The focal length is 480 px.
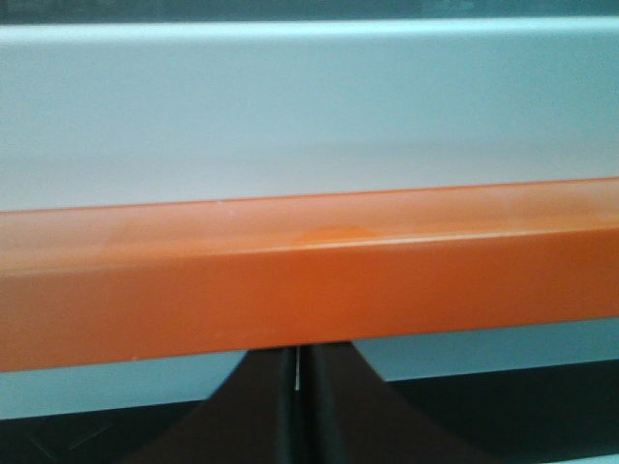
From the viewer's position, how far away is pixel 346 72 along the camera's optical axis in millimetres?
104

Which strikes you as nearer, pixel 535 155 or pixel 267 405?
pixel 267 405

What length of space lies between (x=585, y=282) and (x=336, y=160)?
0.192 ft

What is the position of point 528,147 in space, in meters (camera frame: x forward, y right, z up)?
(0.117, 0.056, 0.015)

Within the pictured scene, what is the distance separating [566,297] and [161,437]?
8.2 cm

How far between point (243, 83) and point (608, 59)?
0.082 metres

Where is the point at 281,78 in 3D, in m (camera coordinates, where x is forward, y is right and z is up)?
(0.103, -0.004, 0.028)

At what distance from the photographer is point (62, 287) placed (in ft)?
0.287

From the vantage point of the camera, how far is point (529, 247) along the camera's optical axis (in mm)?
94

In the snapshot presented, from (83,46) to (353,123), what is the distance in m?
0.059

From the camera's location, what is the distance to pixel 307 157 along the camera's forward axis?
11.3cm

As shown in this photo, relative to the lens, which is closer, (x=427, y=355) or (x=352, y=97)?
(x=352, y=97)

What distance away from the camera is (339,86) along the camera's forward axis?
0.105 m

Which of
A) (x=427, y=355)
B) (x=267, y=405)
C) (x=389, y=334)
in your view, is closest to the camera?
(x=267, y=405)

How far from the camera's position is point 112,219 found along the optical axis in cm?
10.6

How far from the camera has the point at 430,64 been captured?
104mm

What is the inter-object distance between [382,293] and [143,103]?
0.210 ft

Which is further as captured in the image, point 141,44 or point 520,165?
point 520,165

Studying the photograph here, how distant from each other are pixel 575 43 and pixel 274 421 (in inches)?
3.96

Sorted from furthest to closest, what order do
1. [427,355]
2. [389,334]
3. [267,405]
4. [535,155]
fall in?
1. [427,355]
2. [535,155]
3. [389,334]
4. [267,405]

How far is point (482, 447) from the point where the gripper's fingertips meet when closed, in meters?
0.107

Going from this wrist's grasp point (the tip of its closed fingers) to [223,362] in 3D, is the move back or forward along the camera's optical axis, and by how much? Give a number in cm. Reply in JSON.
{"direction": "forward", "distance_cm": 3.9}

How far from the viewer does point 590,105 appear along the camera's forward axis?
0.114 m

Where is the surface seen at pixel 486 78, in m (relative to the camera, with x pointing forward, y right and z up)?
(0.107, 0.042, 0.029)

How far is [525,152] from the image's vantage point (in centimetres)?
11.7

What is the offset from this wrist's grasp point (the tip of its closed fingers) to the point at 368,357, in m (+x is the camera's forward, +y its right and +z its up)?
(0.045, 0.024, -0.021)

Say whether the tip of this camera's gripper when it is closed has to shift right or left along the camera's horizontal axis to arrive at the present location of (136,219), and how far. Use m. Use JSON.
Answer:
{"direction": "left", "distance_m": 0.036}
